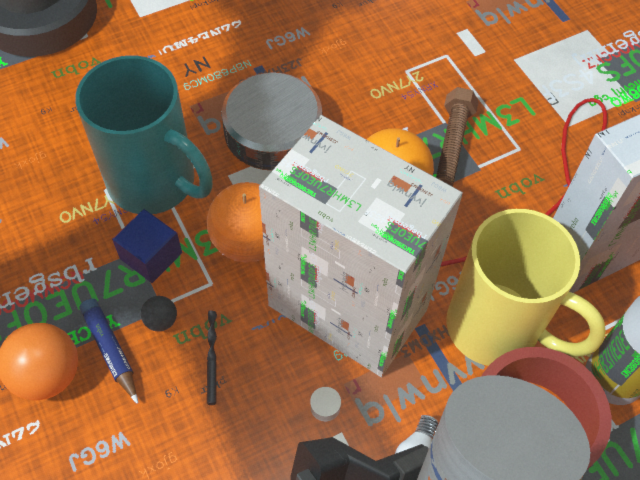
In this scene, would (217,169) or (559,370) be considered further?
(217,169)

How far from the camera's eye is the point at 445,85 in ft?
2.487

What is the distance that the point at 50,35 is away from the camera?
2.444 feet

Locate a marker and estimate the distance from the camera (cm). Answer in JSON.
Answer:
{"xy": [109, 346], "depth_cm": 60.9}

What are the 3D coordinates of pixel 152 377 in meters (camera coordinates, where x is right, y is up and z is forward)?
(-0.124, -0.102, 0.613)

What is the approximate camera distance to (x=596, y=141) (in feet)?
1.705

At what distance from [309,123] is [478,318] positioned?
22.5 cm

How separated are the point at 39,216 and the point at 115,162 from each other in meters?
0.104

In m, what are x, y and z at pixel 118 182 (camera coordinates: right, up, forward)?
(-0.158, 0.045, 0.647)

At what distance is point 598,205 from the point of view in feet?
1.791

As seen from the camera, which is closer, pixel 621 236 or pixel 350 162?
pixel 350 162

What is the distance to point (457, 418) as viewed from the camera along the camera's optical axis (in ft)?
0.947

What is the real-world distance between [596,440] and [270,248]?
25.1 centimetres

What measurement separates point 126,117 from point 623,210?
1.285ft

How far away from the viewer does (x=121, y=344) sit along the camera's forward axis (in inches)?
24.62

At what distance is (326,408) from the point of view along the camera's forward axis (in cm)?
59.1

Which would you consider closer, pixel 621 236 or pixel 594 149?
pixel 594 149

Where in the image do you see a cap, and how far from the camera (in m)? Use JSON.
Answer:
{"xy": [325, 404], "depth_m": 0.593}

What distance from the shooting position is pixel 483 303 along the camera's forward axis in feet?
1.811
